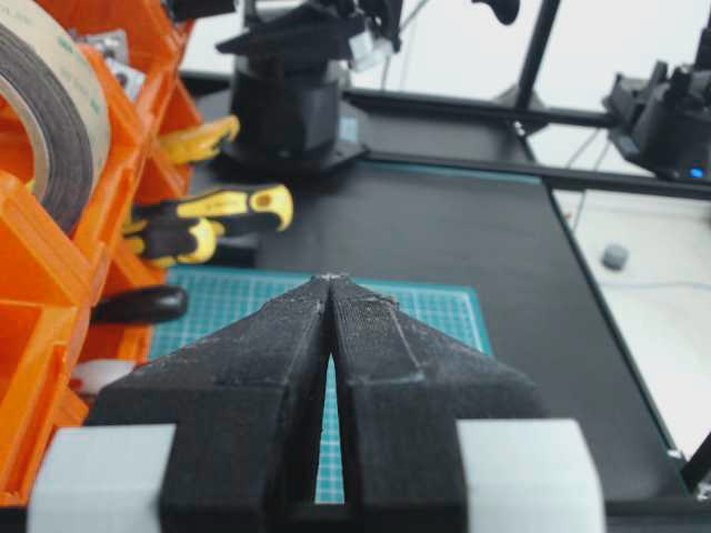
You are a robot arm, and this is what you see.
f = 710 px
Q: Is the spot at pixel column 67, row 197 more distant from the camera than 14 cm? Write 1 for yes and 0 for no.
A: 1
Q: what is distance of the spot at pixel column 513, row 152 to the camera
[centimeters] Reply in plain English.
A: The camera is separated from the spot at pixel column 513, row 152 by 89.6 cm.
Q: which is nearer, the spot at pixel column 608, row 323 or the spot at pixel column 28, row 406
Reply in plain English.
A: When the spot at pixel column 608, row 323 and the spot at pixel column 28, row 406 are compared by distance to the camera, the closer is the spot at pixel column 28, row 406.
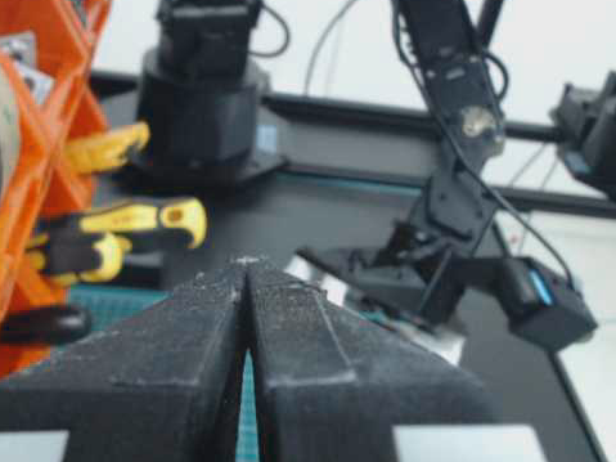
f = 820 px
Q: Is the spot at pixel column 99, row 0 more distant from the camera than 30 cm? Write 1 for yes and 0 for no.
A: 1
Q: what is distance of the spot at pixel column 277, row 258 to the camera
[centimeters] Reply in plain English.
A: The camera is separated from the spot at pixel column 277, row 258 by 70.2 cm.
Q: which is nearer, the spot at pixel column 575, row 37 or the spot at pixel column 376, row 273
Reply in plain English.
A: When the spot at pixel column 575, row 37 and the spot at pixel column 376, row 273 are compared by distance to the camera, the closer is the spot at pixel column 376, row 273.
